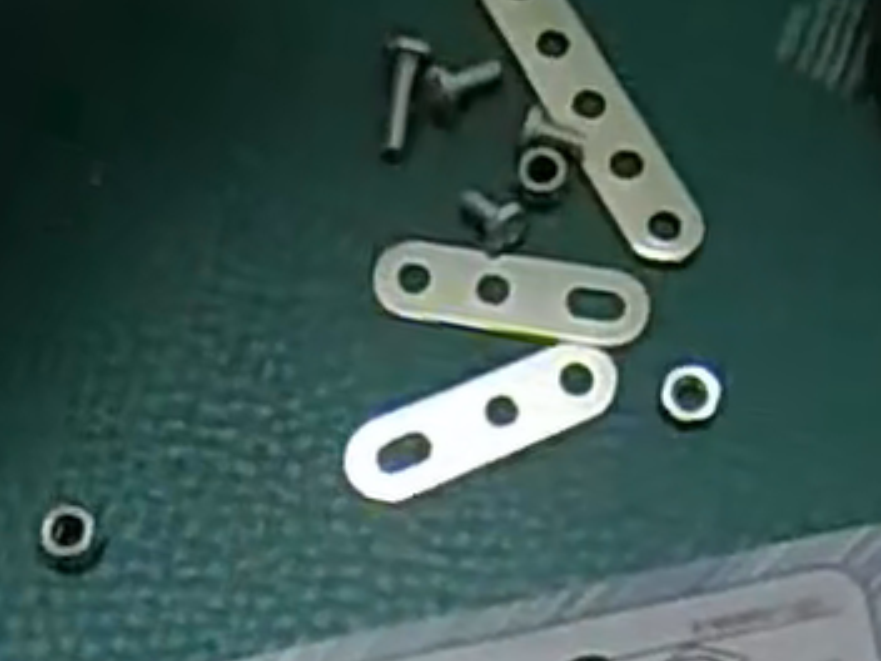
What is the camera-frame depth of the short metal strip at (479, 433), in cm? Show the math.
Edge pixels: (345, 478), (616, 366)
True size across the view ≈ 3.6 cm
Size in the image = √((616 − 345)² + (478 − 366)²) = 293 px
Focal length ≈ 1820 px
Distance from the camera = focal length × true size / size in the image = 1820 × 3.6 / 293 = 22.4 cm
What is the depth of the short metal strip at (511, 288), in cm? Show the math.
Edge pixels: (371, 272), (650, 312)
True size across the view ≈ 3.5 cm
Size in the image = √((650 − 371)² + (312 − 272)²) = 282 px
Distance from the camera = focal length × true size / size in the image = 1820 × 3.5 / 282 = 22.6 cm
